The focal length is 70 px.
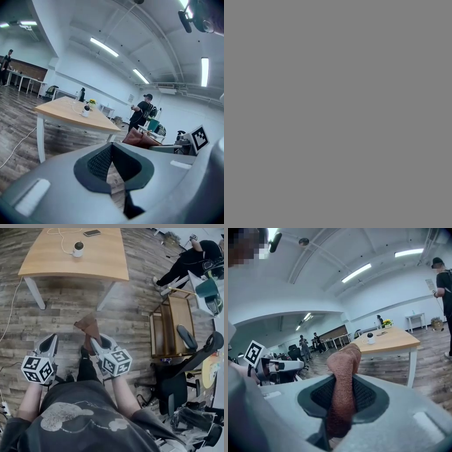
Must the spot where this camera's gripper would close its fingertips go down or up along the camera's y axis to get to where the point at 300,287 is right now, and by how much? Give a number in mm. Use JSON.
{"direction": "up", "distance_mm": 2081}

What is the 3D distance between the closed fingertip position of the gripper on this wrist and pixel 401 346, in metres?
0.472

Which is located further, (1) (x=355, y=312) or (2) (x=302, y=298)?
(1) (x=355, y=312)

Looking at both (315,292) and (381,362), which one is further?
(315,292)

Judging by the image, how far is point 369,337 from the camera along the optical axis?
1.995ft

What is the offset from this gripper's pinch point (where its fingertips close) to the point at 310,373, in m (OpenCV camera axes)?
(-1.057, 1.122, 1.999)

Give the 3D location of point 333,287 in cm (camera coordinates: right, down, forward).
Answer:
(-36.3, -268.3, 288.7)

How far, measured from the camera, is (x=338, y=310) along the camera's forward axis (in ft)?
11.431

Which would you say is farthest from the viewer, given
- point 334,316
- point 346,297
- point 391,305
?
point 334,316

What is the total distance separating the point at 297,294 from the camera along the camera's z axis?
1.913 metres

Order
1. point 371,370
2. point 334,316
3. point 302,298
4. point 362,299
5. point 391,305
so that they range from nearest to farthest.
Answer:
point 371,370, point 302,298, point 391,305, point 362,299, point 334,316

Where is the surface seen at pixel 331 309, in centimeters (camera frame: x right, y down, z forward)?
(-44.9, -148.0, 305.3)

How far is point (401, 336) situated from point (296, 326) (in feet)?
23.330

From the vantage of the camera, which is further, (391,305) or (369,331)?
(369,331)

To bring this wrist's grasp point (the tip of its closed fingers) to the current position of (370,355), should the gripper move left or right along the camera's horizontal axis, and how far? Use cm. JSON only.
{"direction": "right", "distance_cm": 24.8}

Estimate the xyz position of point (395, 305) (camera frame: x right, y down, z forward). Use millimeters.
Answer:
(2590, -1628, 2325)

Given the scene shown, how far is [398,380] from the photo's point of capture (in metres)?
0.692

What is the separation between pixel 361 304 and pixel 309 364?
4.250 m

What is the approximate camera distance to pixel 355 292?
322.6cm

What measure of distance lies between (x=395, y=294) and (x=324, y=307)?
132.93 inches

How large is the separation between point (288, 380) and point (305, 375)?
243.2cm

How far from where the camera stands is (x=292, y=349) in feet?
7.329

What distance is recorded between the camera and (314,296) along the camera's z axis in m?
2.453

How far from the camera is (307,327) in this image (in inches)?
272.86

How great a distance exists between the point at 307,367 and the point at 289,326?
4.691 meters

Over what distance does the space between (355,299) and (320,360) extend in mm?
3838

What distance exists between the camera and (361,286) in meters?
2.897
